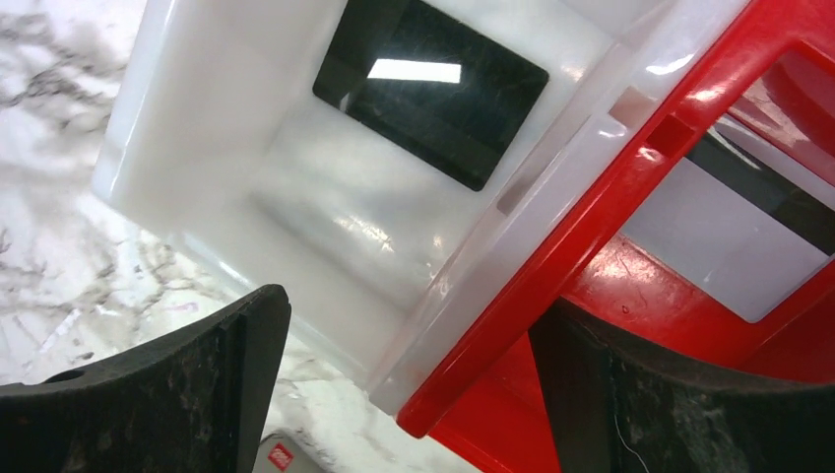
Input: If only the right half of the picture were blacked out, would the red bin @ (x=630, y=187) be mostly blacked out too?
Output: yes
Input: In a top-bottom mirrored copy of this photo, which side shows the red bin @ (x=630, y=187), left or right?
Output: right
